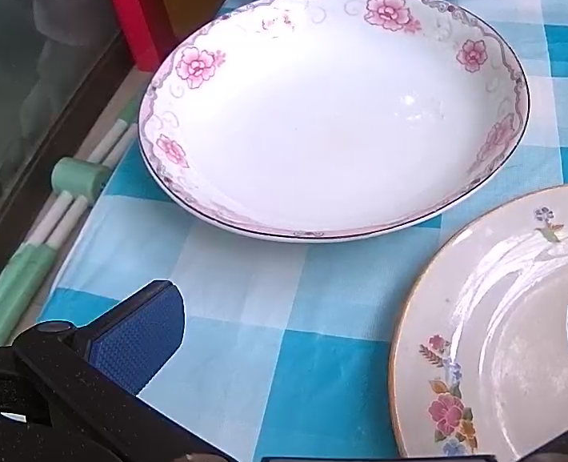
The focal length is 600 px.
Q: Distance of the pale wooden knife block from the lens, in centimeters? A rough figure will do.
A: Not in view.
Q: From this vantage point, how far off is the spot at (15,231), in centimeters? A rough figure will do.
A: ~72 cm.
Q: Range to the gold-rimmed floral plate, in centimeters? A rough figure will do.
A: ~21 cm.
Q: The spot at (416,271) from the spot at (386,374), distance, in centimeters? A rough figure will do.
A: ~5 cm.
